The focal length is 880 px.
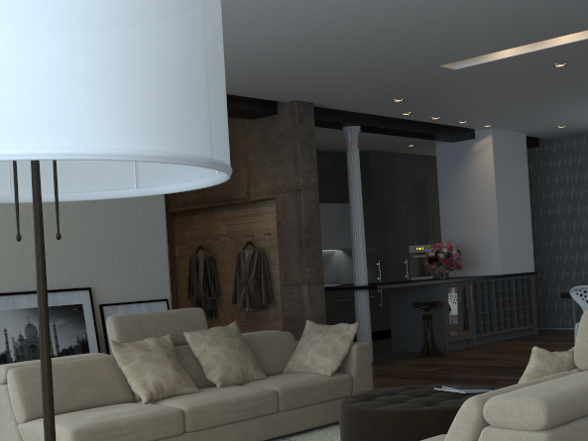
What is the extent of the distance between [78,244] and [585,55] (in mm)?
4826

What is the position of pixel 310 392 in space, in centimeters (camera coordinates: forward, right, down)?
(621, 12, 122)

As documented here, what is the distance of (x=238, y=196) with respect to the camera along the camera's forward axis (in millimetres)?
10180

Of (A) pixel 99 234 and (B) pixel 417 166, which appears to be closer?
(A) pixel 99 234

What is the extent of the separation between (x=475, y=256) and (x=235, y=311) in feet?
12.8

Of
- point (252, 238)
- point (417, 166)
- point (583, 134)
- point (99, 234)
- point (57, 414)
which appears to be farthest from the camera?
point (417, 166)

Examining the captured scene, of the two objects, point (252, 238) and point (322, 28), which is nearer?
point (322, 28)

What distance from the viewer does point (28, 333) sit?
7.09 m

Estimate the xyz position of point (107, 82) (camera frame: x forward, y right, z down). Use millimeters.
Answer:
(1347, -276, -205)

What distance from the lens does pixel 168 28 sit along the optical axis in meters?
1.43

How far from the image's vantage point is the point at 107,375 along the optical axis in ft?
18.9

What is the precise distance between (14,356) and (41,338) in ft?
18.7

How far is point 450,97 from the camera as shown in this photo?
9766 mm

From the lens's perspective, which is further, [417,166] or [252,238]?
[417,166]

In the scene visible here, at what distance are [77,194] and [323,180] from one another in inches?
462

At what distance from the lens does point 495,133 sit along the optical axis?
12295mm

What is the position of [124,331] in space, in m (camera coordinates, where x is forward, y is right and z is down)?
(6.04, -1.14, 0.75)

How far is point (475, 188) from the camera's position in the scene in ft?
40.8

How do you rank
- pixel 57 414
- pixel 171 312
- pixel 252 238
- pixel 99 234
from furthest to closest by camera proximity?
pixel 252 238, pixel 99 234, pixel 171 312, pixel 57 414

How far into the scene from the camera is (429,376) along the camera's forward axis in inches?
352

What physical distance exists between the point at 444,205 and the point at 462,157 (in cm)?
76

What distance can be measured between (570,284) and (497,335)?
6.36 feet

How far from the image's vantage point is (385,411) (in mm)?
4911
